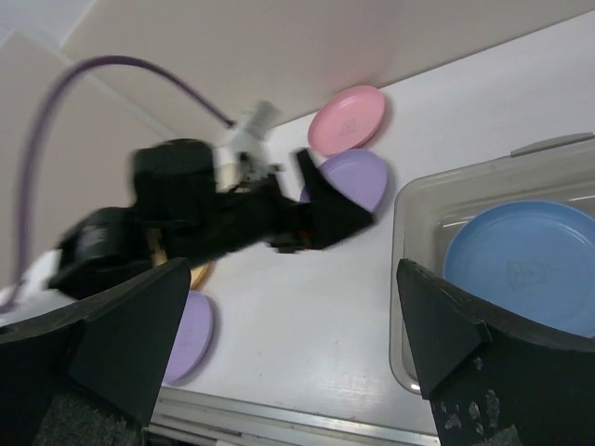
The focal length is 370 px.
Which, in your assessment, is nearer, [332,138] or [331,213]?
[331,213]

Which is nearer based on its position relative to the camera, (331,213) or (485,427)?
(485,427)

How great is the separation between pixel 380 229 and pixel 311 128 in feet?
1.158

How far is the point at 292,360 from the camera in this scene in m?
0.630

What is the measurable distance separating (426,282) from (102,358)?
92 millimetres

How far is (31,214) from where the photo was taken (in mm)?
799

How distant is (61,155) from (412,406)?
0.921 meters

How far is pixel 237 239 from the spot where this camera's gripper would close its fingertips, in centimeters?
20.2

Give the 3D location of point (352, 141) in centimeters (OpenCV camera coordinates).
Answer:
(10.5, -17.5, 81.1)

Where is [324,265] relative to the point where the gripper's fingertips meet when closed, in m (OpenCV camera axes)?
(0.042, 0.065, 0.540)

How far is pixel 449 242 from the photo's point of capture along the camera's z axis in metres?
0.572

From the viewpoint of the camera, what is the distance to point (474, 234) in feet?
1.716

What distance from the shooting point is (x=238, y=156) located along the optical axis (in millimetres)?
355

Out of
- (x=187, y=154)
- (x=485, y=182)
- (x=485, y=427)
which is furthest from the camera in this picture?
(x=485, y=182)

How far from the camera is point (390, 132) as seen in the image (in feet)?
2.500

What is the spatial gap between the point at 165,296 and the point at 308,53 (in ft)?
2.622

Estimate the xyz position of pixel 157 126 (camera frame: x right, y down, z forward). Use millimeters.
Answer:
(-452, -286, 1108)

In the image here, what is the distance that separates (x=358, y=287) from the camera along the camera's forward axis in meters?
0.626

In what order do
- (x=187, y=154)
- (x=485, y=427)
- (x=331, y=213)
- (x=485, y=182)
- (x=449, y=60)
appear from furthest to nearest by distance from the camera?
(x=449, y=60), (x=485, y=182), (x=331, y=213), (x=187, y=154), (x=485, y=427)

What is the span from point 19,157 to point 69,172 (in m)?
0.102

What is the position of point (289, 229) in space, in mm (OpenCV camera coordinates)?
(-16, 9, 361)

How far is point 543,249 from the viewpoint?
0.468 metres

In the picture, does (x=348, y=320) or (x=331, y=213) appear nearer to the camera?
(x=331, y=213)

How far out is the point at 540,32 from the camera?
0.671 meters

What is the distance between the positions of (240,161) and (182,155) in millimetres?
78

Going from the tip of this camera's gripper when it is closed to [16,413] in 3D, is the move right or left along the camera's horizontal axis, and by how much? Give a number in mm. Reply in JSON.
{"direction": "left", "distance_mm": 45}

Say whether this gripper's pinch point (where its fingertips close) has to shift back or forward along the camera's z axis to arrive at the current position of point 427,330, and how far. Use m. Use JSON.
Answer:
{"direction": "back", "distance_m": 0.037}
